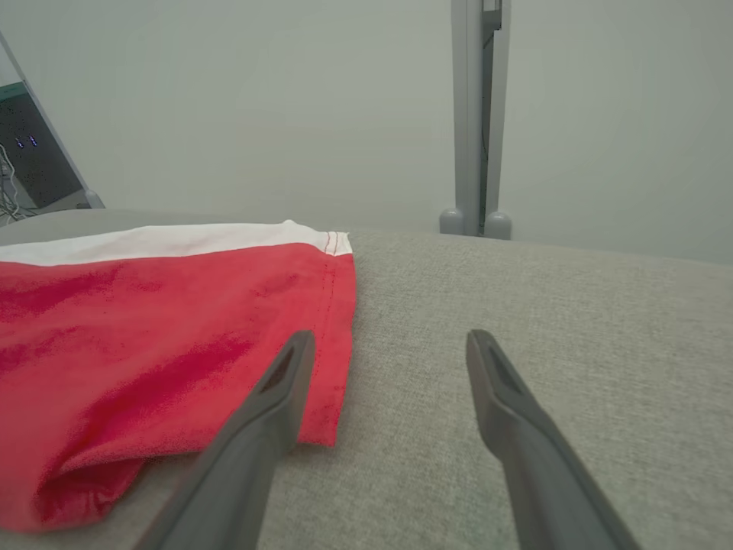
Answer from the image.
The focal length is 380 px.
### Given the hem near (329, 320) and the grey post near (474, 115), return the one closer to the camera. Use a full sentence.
Comparing the hem near (329, 320) with the grey post near (474, 115), the nearer to the camera is the hem.

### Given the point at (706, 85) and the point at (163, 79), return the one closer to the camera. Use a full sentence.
Comparing the point at (706, 85) with the point at (163, 79), the nearer to the camera is the point at (706, 85).

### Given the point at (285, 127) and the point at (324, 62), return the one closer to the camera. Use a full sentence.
Comparing the point at (285, 127) with the point at (324, 62), the nearer to the camera is the point at (324, 62).

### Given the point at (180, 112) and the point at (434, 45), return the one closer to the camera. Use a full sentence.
Comparing the point at (180, 112) with the point at (434, 45), the nearer to the camera is the point at (434, 45).

